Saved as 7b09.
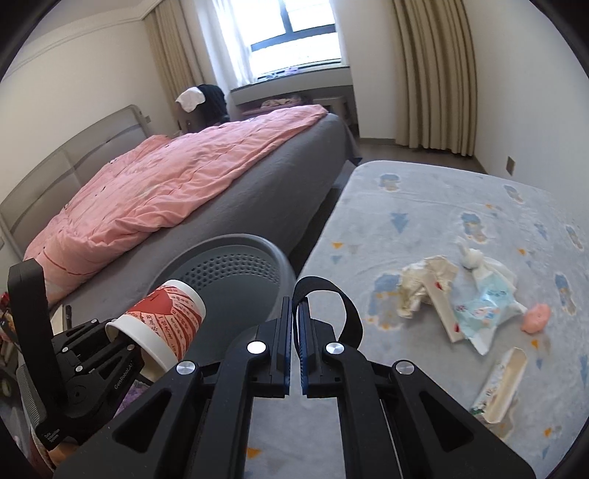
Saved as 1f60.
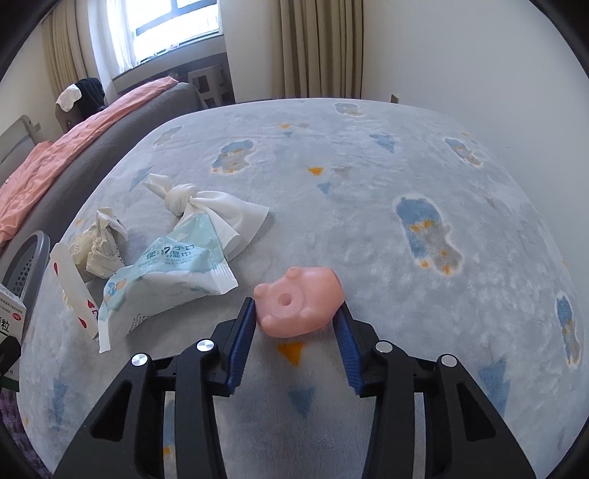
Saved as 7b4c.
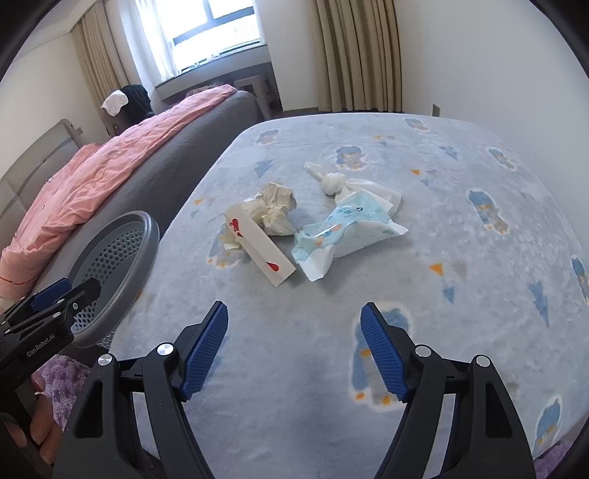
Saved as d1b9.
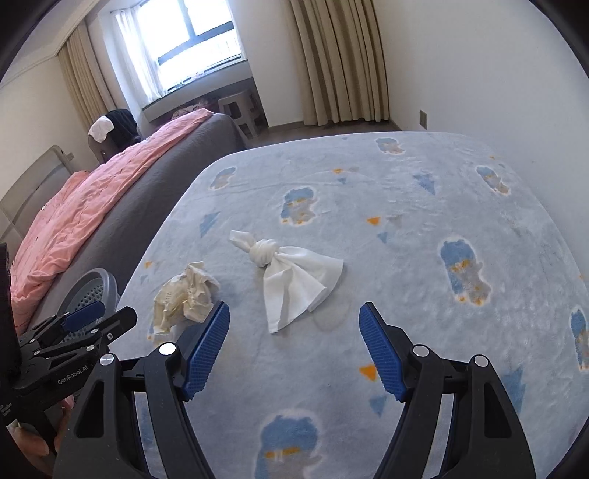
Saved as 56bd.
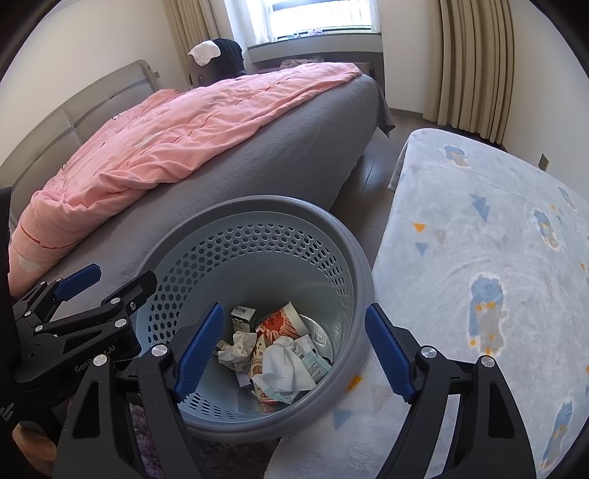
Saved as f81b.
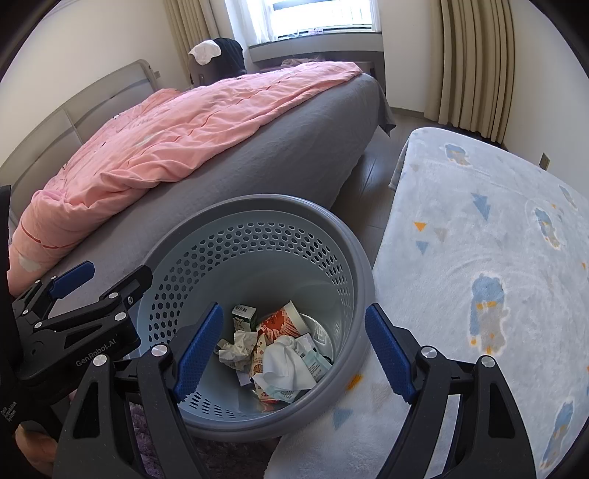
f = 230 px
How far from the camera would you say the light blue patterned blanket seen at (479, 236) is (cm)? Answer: 19.9
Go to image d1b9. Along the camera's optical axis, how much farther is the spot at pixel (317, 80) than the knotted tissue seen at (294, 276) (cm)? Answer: 114.1
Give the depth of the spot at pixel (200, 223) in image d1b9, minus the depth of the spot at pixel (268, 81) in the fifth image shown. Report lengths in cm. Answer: -27.4
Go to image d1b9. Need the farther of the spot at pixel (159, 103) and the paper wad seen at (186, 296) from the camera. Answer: spot at pixel (159, 103)
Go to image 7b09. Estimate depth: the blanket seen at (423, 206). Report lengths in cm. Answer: 37.5
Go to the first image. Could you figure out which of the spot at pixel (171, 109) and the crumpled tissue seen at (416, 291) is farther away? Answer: spot at pixel (171, 109)
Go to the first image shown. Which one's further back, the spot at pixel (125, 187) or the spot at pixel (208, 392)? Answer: spot at pixel (125, 187)
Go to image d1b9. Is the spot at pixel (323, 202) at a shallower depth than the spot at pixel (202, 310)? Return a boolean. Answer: false
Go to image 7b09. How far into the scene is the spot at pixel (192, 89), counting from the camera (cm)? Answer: 143.1
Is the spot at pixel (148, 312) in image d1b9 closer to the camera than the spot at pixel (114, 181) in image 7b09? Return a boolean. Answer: true
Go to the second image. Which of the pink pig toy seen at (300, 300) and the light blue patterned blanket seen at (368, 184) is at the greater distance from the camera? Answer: light blue patterned blanket
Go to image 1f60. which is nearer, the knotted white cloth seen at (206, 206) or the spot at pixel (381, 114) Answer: knotted white cloth seen at (206, 206)
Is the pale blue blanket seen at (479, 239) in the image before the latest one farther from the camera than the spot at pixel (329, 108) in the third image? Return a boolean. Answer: false
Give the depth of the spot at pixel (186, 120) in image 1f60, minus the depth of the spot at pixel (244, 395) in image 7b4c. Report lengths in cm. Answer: 24.2
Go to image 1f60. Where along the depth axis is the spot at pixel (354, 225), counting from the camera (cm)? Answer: 17.3
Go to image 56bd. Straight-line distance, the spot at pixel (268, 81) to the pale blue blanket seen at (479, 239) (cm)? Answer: 76.1
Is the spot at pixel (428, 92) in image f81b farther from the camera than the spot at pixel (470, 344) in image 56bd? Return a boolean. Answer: true
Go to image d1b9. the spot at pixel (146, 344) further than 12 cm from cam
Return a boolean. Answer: true
